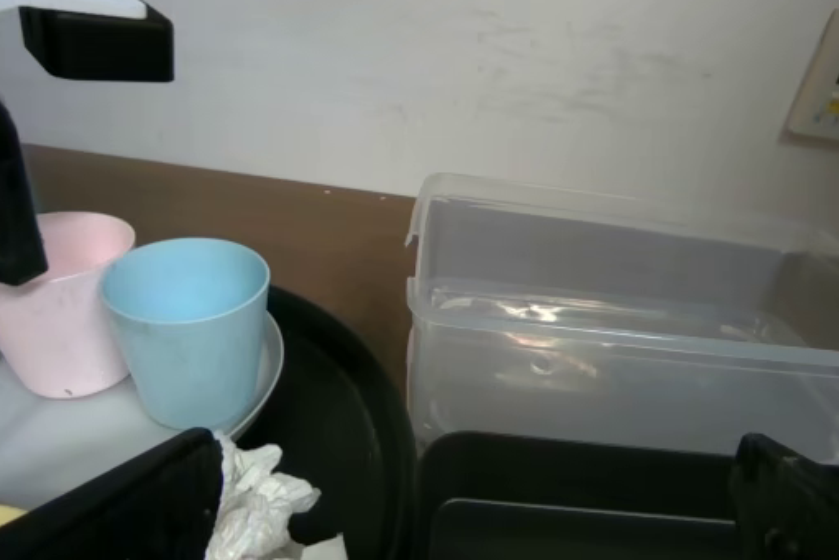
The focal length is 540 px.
To stop the pink cup @ column 41, row 316 from being pushed sideways into the blue cup @ column 187, row 286, which side of the pink cup @ column 41, row 316 should a stopper go on, right or left, as the camera sees it? right
If you sort the pink cup @ column 41, row 316 and the blue cup @ column 187, row 286 by x ascending, which is at index 0, the pink cup @ column 41, row 316 or the blue cup @ column 187, row 286? the pink cup
